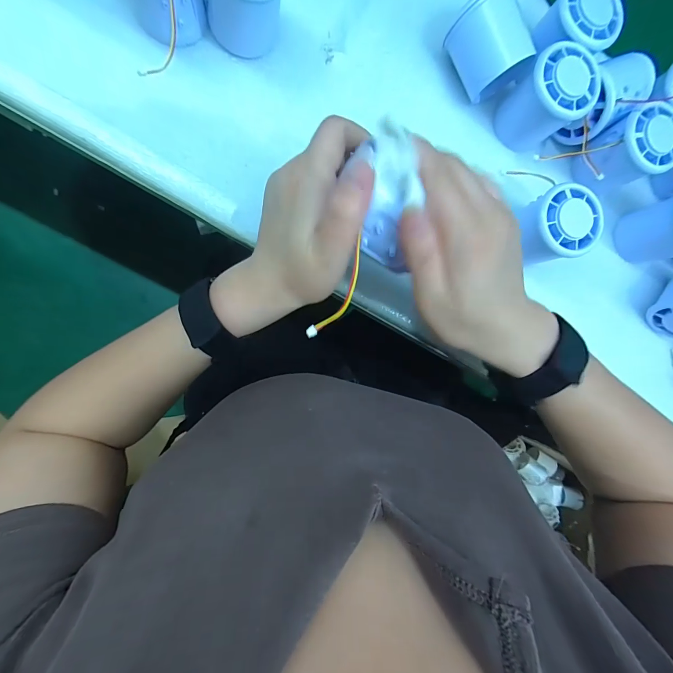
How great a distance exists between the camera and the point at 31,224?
917mm

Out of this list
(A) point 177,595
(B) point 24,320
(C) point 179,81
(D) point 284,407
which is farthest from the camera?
(B) point 24,320

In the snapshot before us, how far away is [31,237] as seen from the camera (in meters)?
0.921

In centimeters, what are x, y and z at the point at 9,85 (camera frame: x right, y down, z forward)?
(-23.4, -18.0, 23.2)

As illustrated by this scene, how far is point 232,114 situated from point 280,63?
0.194 ft

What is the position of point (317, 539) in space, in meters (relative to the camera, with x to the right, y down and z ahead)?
(-0.007, 0.078, 0.125)

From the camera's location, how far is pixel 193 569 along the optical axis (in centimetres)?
11.3

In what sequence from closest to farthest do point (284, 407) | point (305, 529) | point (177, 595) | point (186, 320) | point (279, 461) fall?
1. point (177, 595)
2. point (305, 529)
3. point (279, 461)
4. point (284, 407)
5. point (186, 320)

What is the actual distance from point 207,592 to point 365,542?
0.203 feet

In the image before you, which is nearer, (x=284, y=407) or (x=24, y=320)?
(x=284, y=407)

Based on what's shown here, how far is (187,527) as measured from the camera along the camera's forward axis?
12.6cm

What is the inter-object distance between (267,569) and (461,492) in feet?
0.316

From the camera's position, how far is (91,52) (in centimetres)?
23.9

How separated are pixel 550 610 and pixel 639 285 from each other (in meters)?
0.338

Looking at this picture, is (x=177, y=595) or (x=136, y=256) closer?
(x=177, y=595)

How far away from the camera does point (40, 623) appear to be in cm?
10.3

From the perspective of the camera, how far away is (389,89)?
0.913 ft

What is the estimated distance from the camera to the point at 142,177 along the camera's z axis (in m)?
0.248

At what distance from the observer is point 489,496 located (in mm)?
161

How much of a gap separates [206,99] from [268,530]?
29.7 centimetres

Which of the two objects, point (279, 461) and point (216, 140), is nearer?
point (279, 461)

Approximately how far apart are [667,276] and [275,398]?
1.325 feet

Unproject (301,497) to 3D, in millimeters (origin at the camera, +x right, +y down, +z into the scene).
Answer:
(-15, 69, 139)
